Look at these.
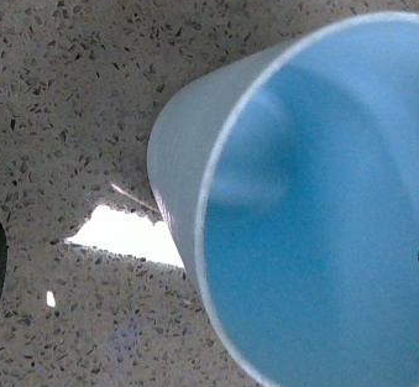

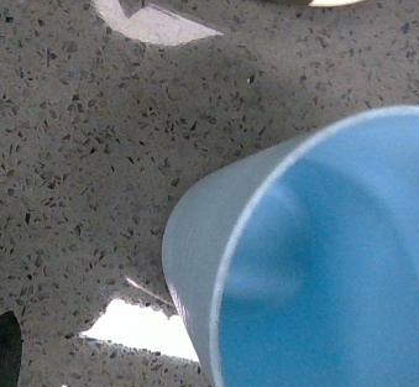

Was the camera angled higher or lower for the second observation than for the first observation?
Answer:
higher
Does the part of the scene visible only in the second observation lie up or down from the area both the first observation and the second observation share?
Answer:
up
